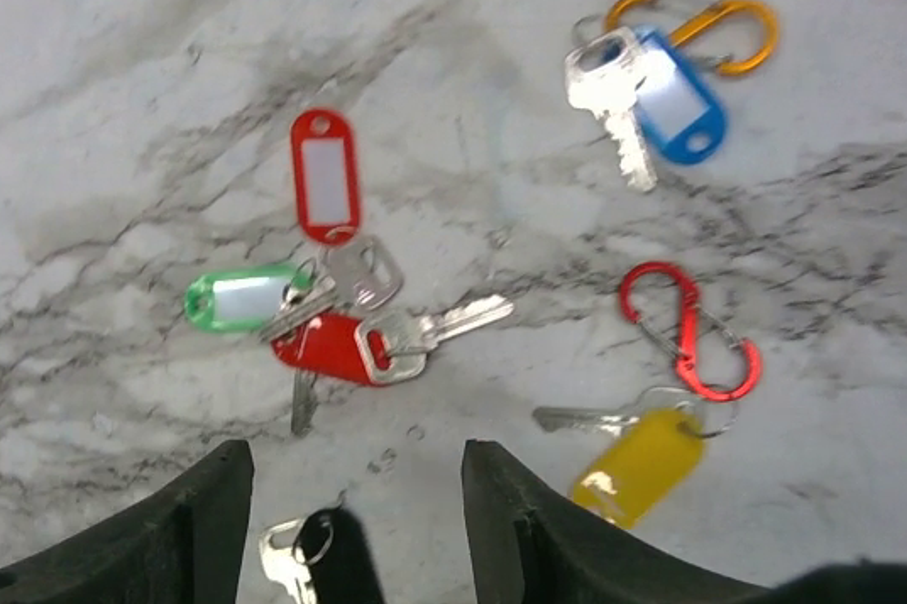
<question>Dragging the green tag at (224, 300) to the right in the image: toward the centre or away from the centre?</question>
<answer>toward the centre</answer>
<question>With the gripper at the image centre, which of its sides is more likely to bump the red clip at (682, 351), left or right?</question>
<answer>right</answer>
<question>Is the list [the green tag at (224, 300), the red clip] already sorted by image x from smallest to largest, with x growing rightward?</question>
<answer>yes</answer>
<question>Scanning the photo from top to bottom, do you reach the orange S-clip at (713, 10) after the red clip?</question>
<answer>no</answer>
